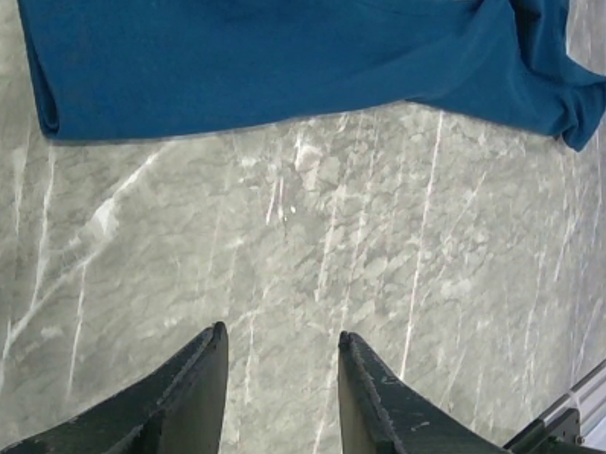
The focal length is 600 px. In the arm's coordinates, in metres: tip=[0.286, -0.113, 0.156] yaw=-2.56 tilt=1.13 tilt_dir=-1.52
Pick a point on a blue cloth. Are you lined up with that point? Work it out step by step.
Blue cloth: at (177, 17)
Going straight down, the gripper lands at: (40, 314)
Error right in the picture ~ 0.056 m
Error up in the picture ~ 0.140 m
Picture right, in the arm's axes = (cos(yaw), sin(yaw)) = (cos(-2.56), sin(-2.56)) = (-0.836, -0.549)
Picture up, in the arm's axes = (-sin(yaw), cos(yaw)) = (0.549, -0.836)
Move = error right * picture right + error up * picture up = 0.056 * (-0.836, -0.549) + 0.140 * (0.549, -0.836) = (0.030, -0.148) m
New position = tip + move = (0.286, -0.113) + (0.030, -0.148) = (0.316, -0.261) m
Length of the move = sqrt(0.030**2 + (-0.148)**2) = 0.151 m
Lined up (within 0.02 m)? 0.151 >= 0.02, so no
